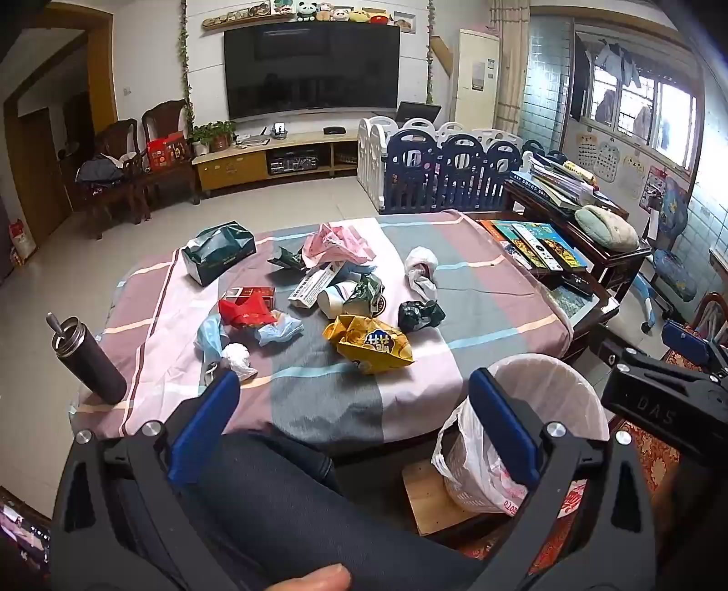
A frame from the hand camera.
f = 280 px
viewer distance to the yellow snack bag at x=371, y=341 = 39 centimeters
dist the yellow snack bag at x=371, y=341 to the striped cloth at x=478, y=282 = 31 centimeters
farthest of the point at x=234, y=98 and the striped cloth at x=478, y=282 = the point at x=234, y=98
the point at x=396, y=84 ↔ the point at x=397, y=319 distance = 279 centimeters
camera-to-point at x=396, y=84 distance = 223 centimeters
measured depth of the point at x=211, y=332 = 39 centimeters
